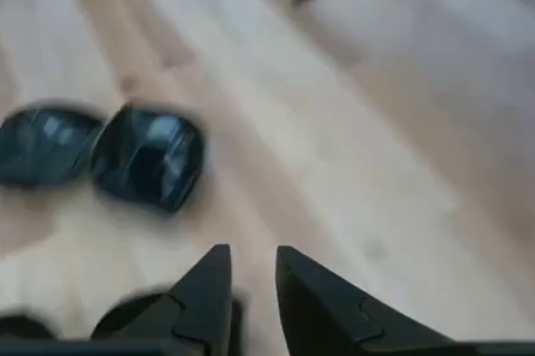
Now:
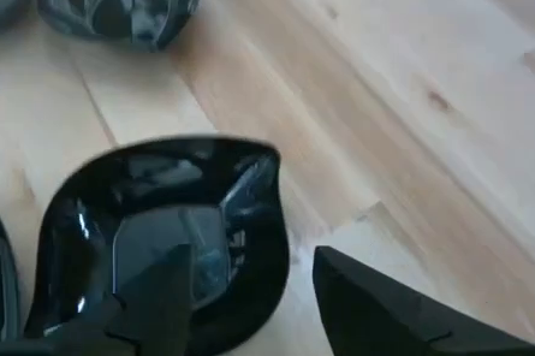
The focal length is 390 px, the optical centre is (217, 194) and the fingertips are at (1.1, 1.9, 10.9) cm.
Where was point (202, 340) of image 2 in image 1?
out of view
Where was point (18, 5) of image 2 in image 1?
[78, 167]
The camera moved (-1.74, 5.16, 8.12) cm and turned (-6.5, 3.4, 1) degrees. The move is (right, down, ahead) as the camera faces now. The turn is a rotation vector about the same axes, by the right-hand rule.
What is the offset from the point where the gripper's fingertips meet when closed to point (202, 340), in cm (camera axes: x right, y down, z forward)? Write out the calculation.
Match in image 1: out of view, so can't triangulate
Estimated depth ≈ 13.2 cm
Right of the camera = (x - centre x) × depth / focal length = (202 - 217) × 13.2 / 390 = -0.5 cm
Down from the camera = (y - centre y) × depth / focal length = (340 - 194) × 13.2 / 390 = 4.9 cm
Offset = (right, down, depth) - fingertips = (-0.5, 4.9, 13.2) - (1.1, 1.9, 10.9) = (-1.6, 3.0, 2.3) cm
If I closed now, would that point be between the fingertips? no
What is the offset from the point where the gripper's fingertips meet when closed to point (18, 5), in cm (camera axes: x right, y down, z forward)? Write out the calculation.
Match in image 1: (78, 167)
Lens distortion: small
Corrected for the turn = (78, 167) rotated by (6.5, -3.4, -1) degrees = (48, 124)
Disparity in y = 124 - 5 = 119 px
Pixels from centre = 124 - 194 = -70 px
Depth = (focal length × move down - pixels from centre × move ahead) / disparity = (390 × 5.16 - (-70) × 8.12) / 119 = (2012.4 - (-568.4)) / 119 = 2580.8 / 119 = 21.7 cm
Right of the camera ≈ -11.2 cm
Down from the camera ≈ -10.6 cm
Offset = (right, down, depth) - fingertips = (-11.2, -10.6, 21.7) - (1.1, 1.9, 10.9) = (-12.3, -12.5, 10.8) cm
If I closed now, would that point be between the fingertips? no
